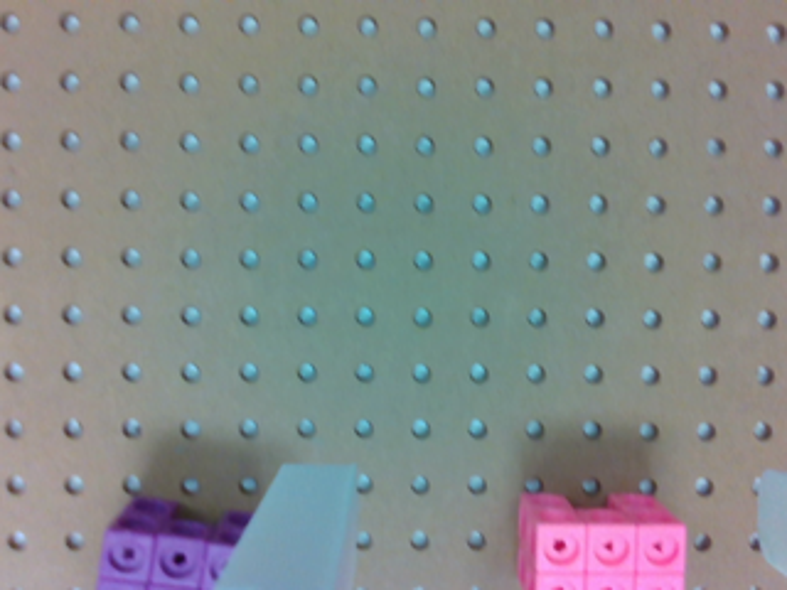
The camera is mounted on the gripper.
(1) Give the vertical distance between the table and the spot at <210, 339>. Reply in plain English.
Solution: It's 0 mm up.
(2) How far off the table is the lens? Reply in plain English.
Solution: The camera is at 295 mm.
